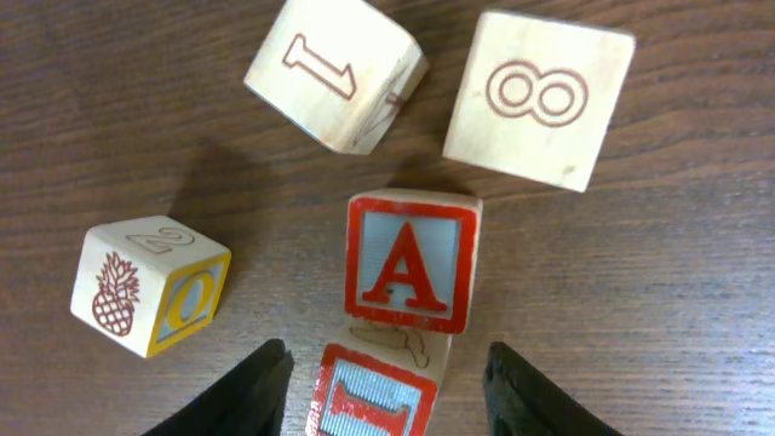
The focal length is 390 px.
Is the cube at pixel (409, 262) within 4 centimeters of the gripper's line of approach?

yes

Find the distance between the cube at pixel (409, 262) and the camera. I need it in cm. A rough figure will do.

9 centimeters

